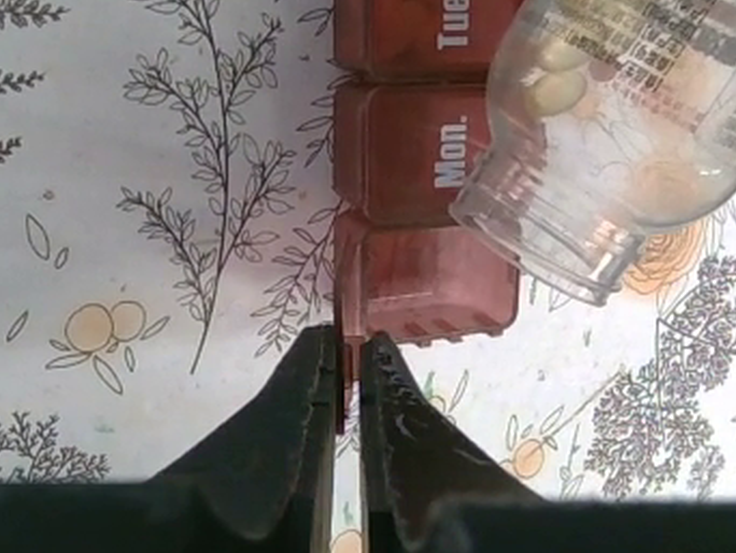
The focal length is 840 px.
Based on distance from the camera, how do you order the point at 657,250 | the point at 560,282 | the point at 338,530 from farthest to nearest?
the point at 657,250 → the point at 338,530 → the point at 560,282

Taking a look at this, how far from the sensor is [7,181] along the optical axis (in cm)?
15.5

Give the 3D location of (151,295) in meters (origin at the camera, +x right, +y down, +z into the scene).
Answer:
(-0.045, 0.004, 0.176)

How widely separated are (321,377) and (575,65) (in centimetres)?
6.5

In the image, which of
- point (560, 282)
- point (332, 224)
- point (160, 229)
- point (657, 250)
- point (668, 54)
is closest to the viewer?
point (668, 54)

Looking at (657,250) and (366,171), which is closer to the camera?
(366,171)

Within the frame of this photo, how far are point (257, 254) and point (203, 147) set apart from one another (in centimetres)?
2.7

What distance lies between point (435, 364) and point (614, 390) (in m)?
0.071

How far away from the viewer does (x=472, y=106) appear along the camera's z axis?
16.9 centimetres

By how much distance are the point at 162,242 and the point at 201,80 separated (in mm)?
34

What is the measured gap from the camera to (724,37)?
12.9cm

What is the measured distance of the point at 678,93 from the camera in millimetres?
133

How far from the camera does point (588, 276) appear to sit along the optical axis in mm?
149

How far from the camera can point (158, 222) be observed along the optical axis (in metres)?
0.172

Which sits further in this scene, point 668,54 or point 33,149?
point 33,149

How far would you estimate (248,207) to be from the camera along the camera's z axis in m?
0.181

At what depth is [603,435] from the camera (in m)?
0.262

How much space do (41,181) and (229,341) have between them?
0.054 meters

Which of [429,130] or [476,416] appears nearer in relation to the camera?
[429,130]

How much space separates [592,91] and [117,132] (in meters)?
0.090

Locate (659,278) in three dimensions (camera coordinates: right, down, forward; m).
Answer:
(0.088, 0.001, 0.255)

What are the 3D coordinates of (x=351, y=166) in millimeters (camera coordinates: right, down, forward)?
(-3, -22, 170)

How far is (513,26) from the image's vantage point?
0.489 feet
